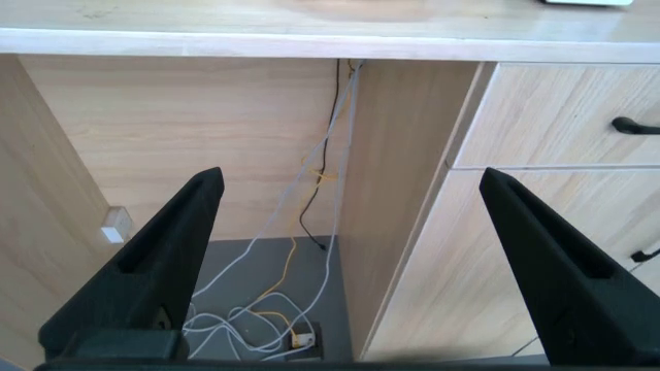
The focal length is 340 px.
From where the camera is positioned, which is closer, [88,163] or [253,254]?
[88,163]

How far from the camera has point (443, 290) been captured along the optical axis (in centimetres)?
62.1

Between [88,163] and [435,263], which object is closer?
[435,263]

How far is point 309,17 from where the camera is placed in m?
0.302

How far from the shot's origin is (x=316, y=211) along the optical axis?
3.767 feet

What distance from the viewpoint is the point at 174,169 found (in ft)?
3.173

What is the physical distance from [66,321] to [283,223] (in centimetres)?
112.1

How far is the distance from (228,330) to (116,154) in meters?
0.596

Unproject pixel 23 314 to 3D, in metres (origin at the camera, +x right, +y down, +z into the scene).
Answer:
(-0.647, 0.251, 0.732)

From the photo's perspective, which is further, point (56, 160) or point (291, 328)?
point (291, 328)

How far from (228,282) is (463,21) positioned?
102.4 cm

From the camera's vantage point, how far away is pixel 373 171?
70.8cm

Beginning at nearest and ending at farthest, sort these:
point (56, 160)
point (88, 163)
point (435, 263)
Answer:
point (435, 263)
point (56, 160)
point (88, 163)

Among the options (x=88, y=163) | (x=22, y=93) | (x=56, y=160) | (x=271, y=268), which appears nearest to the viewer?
(x=22, y=93)

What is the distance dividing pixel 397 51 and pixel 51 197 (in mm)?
863

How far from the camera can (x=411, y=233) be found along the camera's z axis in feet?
1.694

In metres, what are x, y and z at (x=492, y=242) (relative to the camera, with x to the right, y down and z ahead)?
(0.253, 0.071, 0.520)

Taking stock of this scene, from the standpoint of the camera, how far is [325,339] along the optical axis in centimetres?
103.7

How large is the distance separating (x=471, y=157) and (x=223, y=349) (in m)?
0.917

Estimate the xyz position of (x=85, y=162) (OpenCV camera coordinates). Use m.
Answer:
(-0.649, -0.092, 0.912)

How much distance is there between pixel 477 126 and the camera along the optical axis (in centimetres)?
36.3

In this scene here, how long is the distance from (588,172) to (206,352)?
102.6cm

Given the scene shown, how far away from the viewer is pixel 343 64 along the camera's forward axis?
2.481ft
